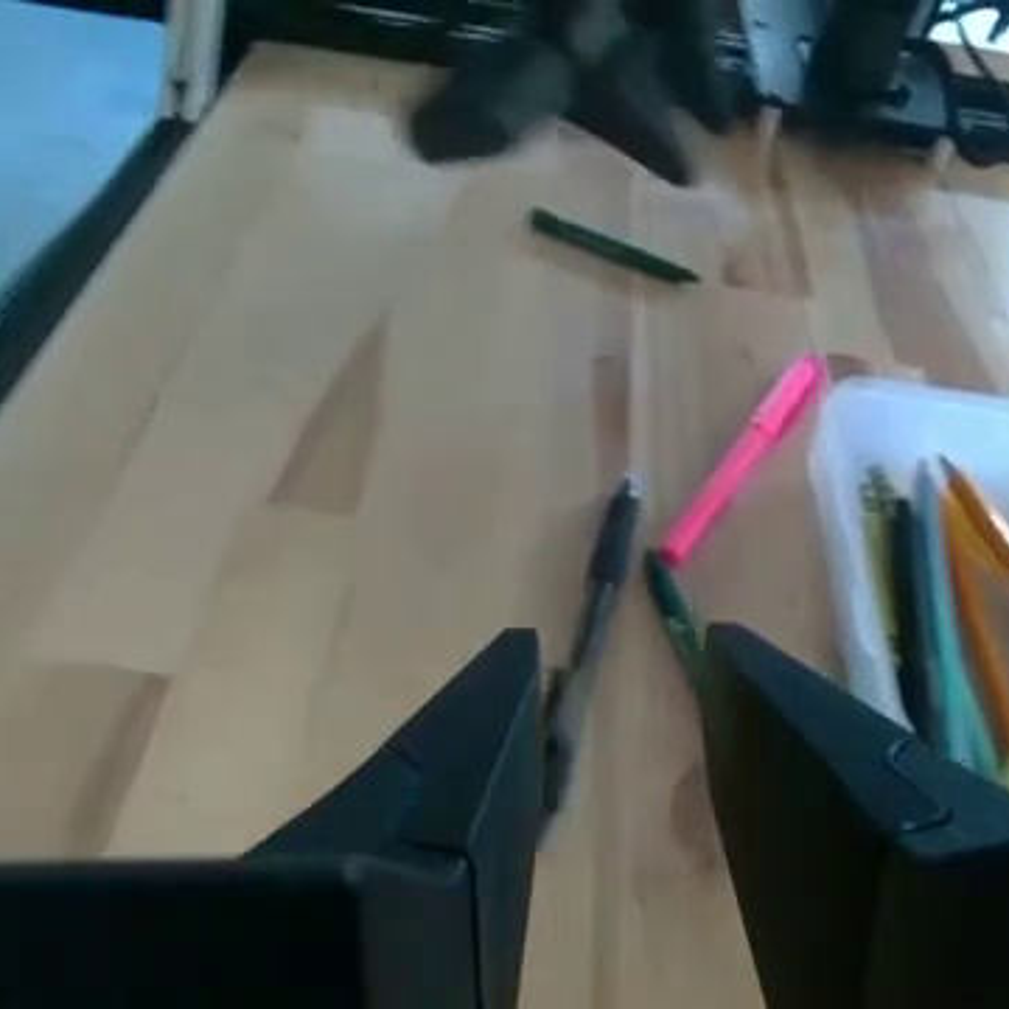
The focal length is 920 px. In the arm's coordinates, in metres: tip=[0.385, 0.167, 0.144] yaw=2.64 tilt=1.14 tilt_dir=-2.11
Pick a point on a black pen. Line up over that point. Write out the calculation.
Black pen: pixel (598, 575)
Spot straight below the gripper: below the image
Offset right in the image ≈ 0.023 m
Offset up in the image ≈ 0.132 m
Image right, in the arm's axes = (cos(yaw), sin(yaw)) = (cos(2.64), sin(2.64)) = (-0.877, 0.481)
Image up, in the arm's axes = (-sin(yaw), cos(yaw)) = (-0.481, -0.877)
Move = offset right × image right + offset up × image up = 0.023 × (-0.877, 0.481) + 0.132 × (-0.481, -0.877) = (-0.084, -0.105) m
New position = tip + move = (0.385, 0.167) + (-0.084, -0.105) = (0.301, 0.062) m
Distance to move = √((-0.084)² + (-0.105)²) = 0.134 m
Lined up to begin with (within 0.02 m)? 0.134 ≥ 0.02, so no
